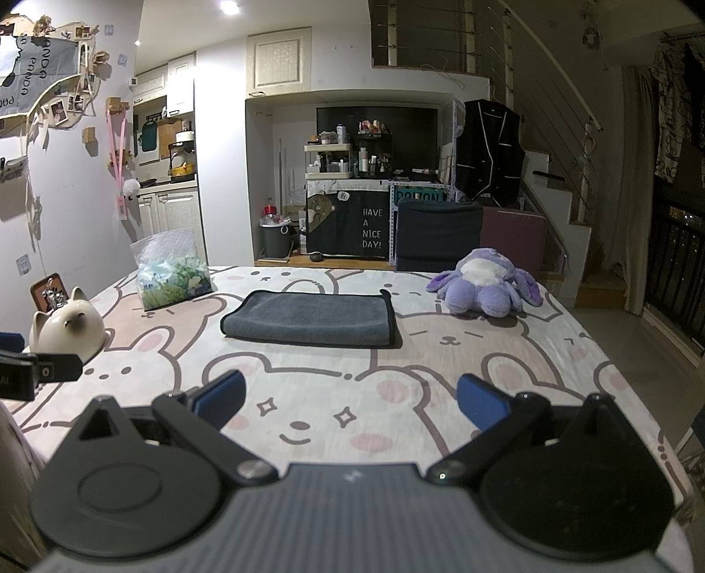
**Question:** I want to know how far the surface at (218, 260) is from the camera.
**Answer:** The distance from the camera to the surface at (218, 260) is 2.50 m.

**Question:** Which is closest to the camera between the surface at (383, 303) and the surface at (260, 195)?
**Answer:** In the comparison between the surface at (383, 303) and the surface at (260, 195), the closer to the camera is the surface at (383, 303).

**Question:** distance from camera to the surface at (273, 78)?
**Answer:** From the viewpoint of this photo, the surface at (273, 78) is 1.84 m away.

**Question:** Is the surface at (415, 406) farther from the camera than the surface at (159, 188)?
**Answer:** nope

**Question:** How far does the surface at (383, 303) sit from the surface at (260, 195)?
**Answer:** In the real scene, the surface at (260, 195) and the surface at (383, 303) are separated by 2.09 m, point to point.

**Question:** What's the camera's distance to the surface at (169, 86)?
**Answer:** The depth at the surface at (169, 86) is 1.92 m.

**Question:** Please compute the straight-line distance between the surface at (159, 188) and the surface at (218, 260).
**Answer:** The straight-line distance between the surface at (159, 188) and the surface at (218, 260) is 0.83 m.

